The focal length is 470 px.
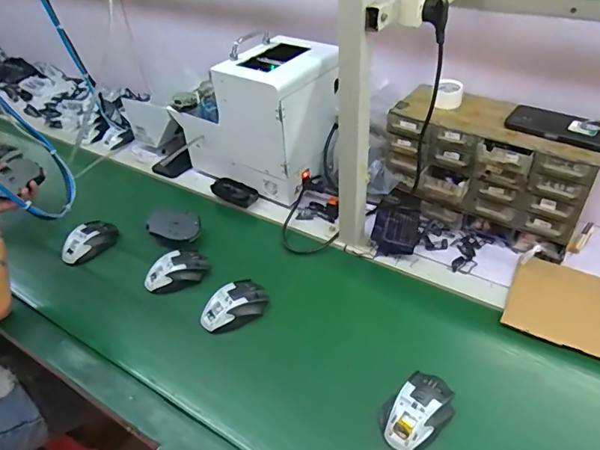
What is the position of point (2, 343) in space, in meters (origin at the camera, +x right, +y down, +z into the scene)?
(-0.605, 0.241, 0.954)

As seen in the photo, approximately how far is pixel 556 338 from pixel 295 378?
0.434 m

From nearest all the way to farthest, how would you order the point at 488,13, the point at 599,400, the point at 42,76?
1. the point at 599,400
2. the point at 488,13
3. the point at 42,76

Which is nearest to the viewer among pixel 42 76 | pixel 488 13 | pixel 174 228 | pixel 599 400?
pixel 599 400

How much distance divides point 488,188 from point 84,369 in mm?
732

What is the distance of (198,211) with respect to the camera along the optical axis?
0.979m

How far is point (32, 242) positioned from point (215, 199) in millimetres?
457

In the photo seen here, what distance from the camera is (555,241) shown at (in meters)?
0.796

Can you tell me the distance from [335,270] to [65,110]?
104.0 cm

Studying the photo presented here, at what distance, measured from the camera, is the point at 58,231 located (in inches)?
43.92

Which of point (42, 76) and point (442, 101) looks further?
point (42, 76)

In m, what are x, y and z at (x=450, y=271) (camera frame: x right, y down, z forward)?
(0.267, 0.083, 0.835)

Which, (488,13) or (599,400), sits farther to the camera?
(488,13)

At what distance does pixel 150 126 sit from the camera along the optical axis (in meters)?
1.185

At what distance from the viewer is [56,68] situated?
1.627 meters

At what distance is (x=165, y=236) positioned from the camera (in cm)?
93.4

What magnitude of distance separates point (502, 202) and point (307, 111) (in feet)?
1.302

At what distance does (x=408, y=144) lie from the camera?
0.874m

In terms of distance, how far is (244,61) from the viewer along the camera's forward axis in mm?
938

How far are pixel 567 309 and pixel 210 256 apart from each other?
0.624m

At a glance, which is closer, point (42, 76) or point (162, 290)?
point (162, 290)

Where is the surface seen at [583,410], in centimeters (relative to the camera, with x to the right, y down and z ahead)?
(39.1, 25.6, 64.6)

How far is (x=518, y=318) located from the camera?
74.3 centimetres
